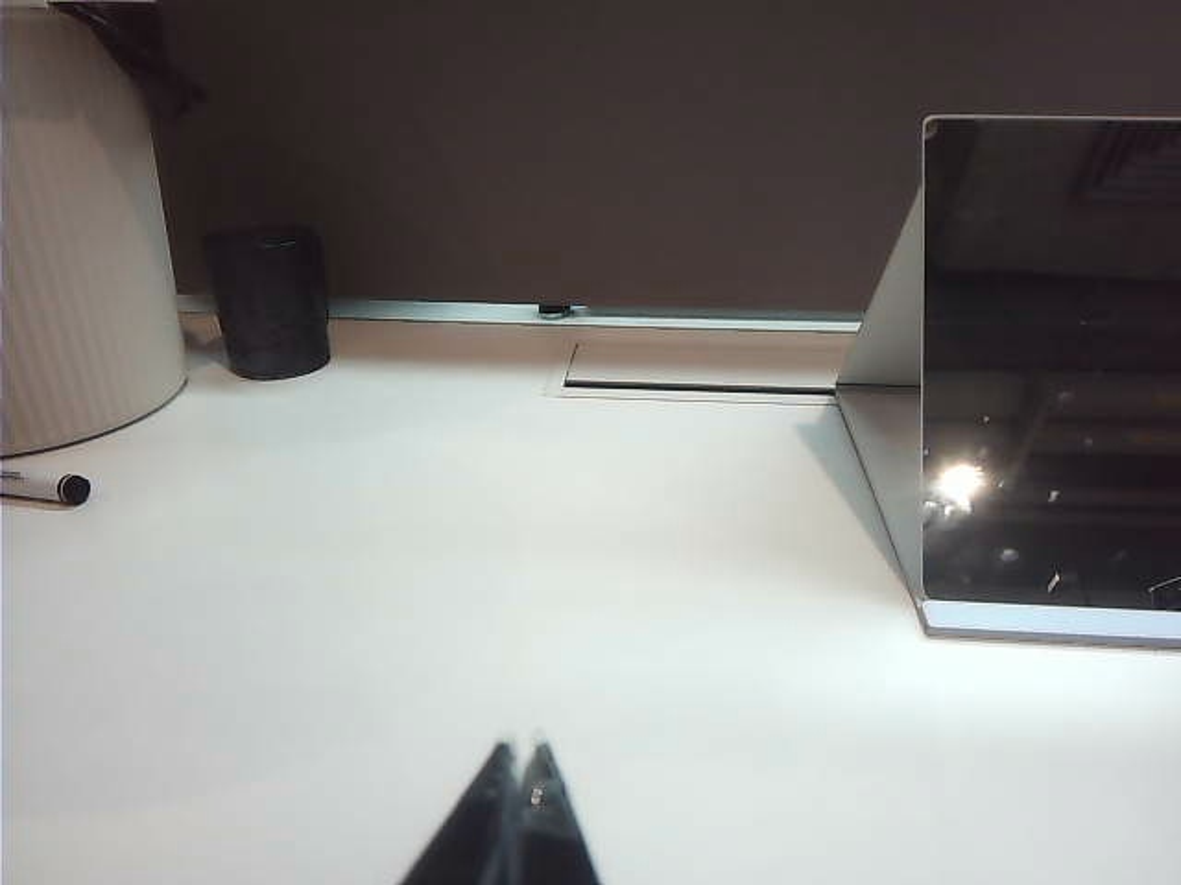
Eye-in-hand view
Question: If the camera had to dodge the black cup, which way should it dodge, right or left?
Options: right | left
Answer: right

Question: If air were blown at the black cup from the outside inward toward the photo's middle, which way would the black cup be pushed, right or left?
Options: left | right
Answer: right

